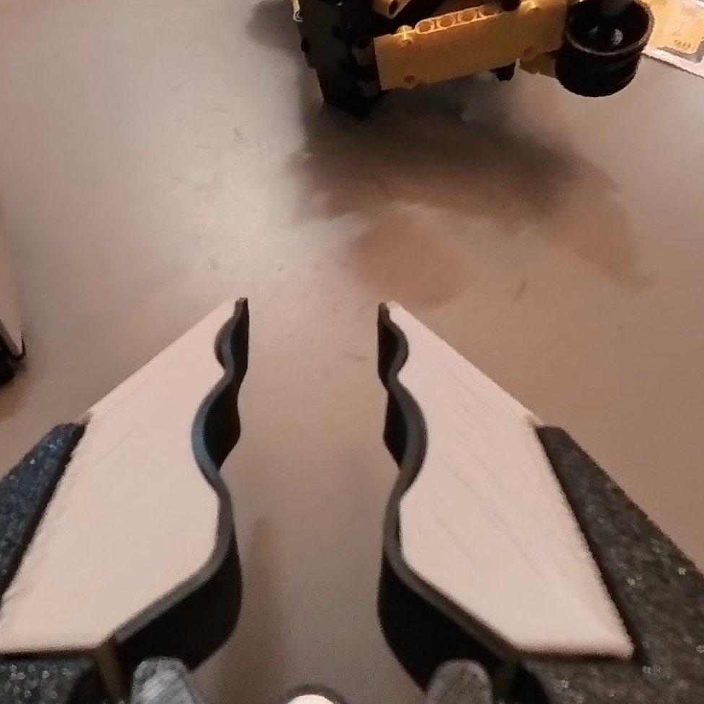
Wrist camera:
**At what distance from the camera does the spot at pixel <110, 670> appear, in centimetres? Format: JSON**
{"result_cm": 6.0}

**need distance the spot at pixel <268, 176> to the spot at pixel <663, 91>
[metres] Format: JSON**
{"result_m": 0.207}

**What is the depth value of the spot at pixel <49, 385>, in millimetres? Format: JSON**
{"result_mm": 186}

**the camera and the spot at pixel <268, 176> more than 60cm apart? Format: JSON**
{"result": false}

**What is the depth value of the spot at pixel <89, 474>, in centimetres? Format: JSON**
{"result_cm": 8.2}

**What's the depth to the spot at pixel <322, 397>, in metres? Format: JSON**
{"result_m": 0.195}

